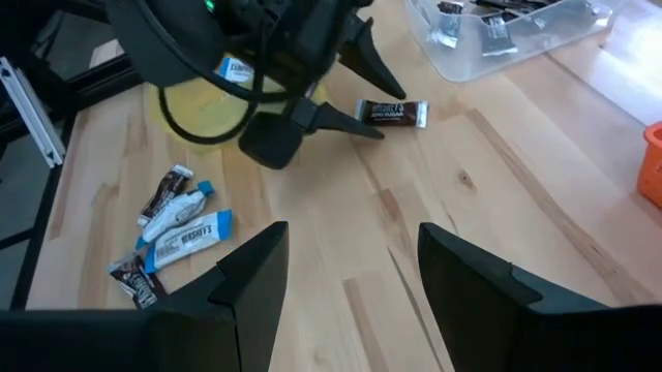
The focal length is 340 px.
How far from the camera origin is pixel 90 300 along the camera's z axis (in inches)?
12.72

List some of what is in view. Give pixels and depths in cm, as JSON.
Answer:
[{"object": "bar", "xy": [393, 112], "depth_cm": 32.9}]

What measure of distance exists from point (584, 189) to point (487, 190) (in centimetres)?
6.9

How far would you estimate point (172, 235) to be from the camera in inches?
12.61

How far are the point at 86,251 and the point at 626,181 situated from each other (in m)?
0.50

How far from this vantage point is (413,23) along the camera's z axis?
1.280 feet

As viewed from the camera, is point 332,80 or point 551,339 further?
point 332,80

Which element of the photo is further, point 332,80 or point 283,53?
point 332,80

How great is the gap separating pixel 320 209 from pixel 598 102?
0.26 m

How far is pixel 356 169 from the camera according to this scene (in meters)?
0.32

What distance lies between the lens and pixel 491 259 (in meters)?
0.08

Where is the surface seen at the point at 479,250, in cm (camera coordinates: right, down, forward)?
(3.8, 1.7, 8.5)

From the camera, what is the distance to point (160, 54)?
197 mm

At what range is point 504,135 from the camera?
0.975 ft

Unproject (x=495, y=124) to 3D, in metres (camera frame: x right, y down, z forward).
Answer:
(0.153, -0.055, 0.306)

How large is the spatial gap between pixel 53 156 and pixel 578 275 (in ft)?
2.02

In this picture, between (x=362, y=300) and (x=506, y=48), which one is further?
(x=506, y=48)

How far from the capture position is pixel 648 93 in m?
0.28
